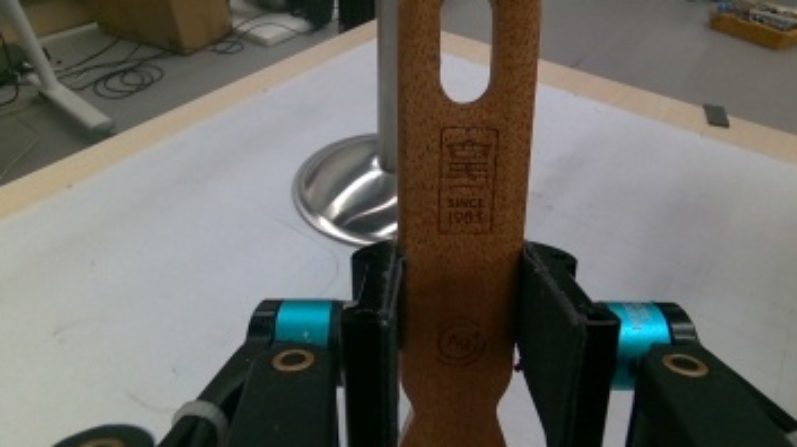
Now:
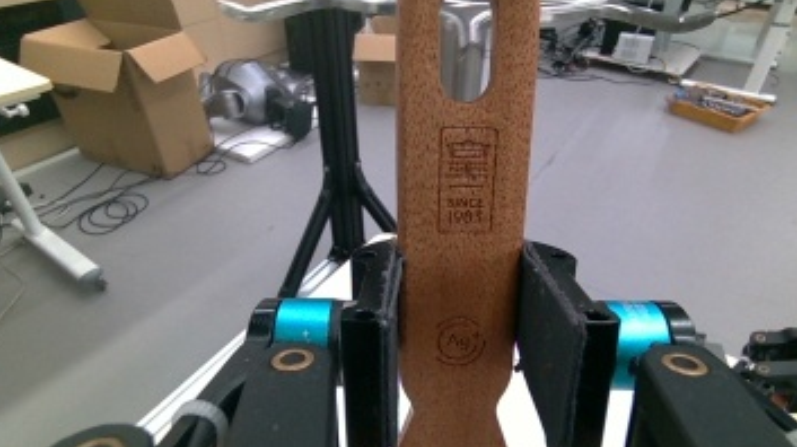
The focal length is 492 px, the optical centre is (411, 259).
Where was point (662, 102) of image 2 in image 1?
[704, 16]
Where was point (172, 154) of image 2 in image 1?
[189, 29]
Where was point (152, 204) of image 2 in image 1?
[167, 76]
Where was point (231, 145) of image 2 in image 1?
[249, 27]
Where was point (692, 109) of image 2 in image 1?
[735, 23]
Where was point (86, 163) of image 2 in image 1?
[104, 37]
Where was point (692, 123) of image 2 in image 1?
[733, 38]
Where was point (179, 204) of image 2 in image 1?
[194, 77]
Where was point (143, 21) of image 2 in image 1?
out of view
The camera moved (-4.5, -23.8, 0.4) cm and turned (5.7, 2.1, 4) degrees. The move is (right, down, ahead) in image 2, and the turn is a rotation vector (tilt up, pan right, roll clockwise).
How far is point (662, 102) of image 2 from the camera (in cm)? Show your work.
Same point in image 1: (704, 16)
Lens distortion: small
Without the rotation = (704, 16) rotated by (-5.7, -2.1, -4) degrees = (653, 61)
Disparity in y = 61 - 102 = -41 px
Pixels from centre = 61 - 259 = -198 px
Depth = (focal length * move down - pixels from centre * move ahead) / disparity = (492 * (-23.8) - (-198) * 0.4) / (-41) = (-11709.6 - (-79.2)) / (-41) = -11630.4 / (-41) = 283.7 cm
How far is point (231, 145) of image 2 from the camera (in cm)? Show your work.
Same point in image 1: (249, 27)
Lens distortion: small
Without the rotation = (249, 27) rotated by (-5.7, -2.1, -4) degrees = (222, 94)
Disparity in y = 94 - 145 = -51 px
Pixels from centre = 94 - 259 = -165 px
Depth = (focal length * move down - pixels from centre * move ahead) / disparity = (492 * (-23.8) - (-165) * 0.4) / (-51) = (-11709.6 - (-66)) / (-51) = -11643.6 / (-51) = 228.3 cm
